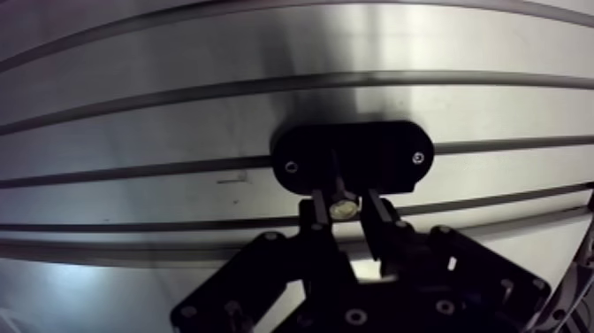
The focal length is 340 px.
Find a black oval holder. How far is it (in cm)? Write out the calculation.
Position in the image: (390, 152)
Edges: (271, 165), (433, 157)
Apparent size = √((433 - 271)² + (165 - 157)²) = 162 px
Actual size ≈ 10.5 cm
Depth = focal length · actual size / apparent size = 340 · 10.5 / 162 = 22.0 cm
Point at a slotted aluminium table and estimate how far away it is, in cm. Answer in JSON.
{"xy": [177, 115], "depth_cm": 20.3}
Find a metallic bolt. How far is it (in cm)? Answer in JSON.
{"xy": [340, 208], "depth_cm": 17.7}
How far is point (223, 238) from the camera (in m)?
0.254
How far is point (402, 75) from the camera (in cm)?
19.3
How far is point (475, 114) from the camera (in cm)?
20.0
